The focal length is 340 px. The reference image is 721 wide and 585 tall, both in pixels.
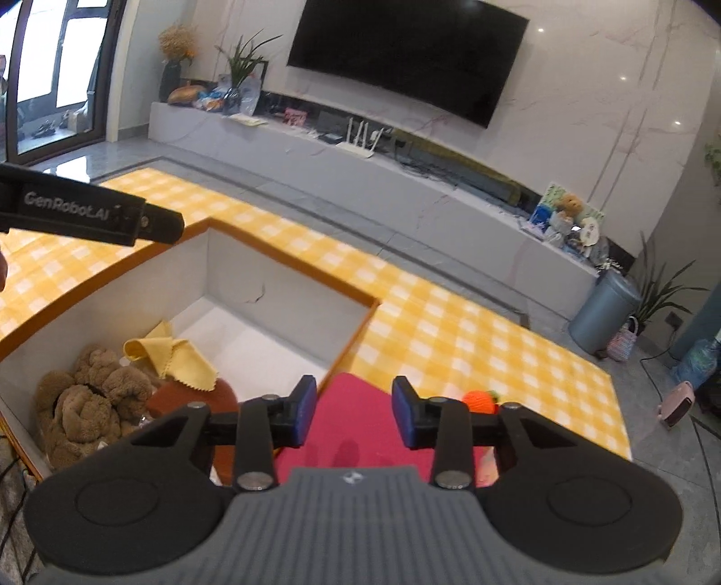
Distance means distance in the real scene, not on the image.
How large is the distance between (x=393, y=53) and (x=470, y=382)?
1.67 m

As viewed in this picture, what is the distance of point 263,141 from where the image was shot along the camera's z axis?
67.05 inches

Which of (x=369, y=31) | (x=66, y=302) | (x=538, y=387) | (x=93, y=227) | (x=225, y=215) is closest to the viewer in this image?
(x=93, y=227)

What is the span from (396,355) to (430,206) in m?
1.33

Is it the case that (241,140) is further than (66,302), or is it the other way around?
(241,140)

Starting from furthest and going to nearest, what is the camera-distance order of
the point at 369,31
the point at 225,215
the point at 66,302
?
the point at 369,31
the point at 225,215
the point at 66,302

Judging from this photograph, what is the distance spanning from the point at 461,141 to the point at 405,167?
34.4 cm

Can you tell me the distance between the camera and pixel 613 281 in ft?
4.06

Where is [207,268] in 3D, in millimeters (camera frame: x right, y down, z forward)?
(-174, -41, 371)

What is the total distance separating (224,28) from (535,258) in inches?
96.43

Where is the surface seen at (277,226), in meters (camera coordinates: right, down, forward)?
(-0.139, -0.139, 0.583)

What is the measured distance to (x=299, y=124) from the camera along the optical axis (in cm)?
181.6

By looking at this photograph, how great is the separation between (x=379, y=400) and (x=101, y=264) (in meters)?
0.42

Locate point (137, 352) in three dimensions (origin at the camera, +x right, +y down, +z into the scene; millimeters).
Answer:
(-197, 44, 257)

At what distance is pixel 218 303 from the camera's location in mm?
390

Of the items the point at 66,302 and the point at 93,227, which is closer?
the point at 93,227

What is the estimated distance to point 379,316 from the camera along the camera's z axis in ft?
1.53

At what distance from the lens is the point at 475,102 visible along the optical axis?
1.36 m

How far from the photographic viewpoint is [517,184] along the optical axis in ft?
5.21

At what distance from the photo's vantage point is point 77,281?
1.100 ft

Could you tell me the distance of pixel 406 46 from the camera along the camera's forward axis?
1.32 metres

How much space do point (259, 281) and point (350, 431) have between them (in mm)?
210

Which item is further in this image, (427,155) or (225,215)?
(427,155)
